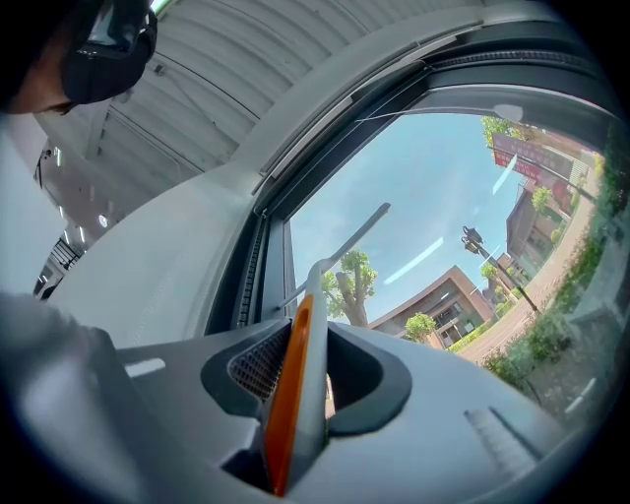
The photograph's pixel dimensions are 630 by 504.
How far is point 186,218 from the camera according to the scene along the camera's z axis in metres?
0.303

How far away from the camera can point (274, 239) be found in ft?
1.337

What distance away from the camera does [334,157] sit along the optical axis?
1.350 ft

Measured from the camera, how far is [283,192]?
45.0 centimetres

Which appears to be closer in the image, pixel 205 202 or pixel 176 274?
pixel 176 274

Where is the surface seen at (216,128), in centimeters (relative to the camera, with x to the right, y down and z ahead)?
(-83.2, -106.7, 95.5)

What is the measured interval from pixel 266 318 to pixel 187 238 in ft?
0.816

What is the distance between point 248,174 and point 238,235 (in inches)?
22.88

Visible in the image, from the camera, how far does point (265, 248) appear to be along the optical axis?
1.180ft

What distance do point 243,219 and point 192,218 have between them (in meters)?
0.182

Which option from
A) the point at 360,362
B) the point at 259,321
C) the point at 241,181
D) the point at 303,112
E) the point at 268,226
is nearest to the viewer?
the point at 360,362

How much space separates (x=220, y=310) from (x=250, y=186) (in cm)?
66.9

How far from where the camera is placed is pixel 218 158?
112.0cm

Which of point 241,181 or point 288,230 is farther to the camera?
point 241,181

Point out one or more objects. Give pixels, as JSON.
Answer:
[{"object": "orange-and-grey plastic squeegee", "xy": [287, 404]}]

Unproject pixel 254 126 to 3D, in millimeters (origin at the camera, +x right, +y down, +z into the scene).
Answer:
(-486, -1061, 1016)

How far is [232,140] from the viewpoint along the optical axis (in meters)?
1.052

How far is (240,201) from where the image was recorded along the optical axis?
54.6cm
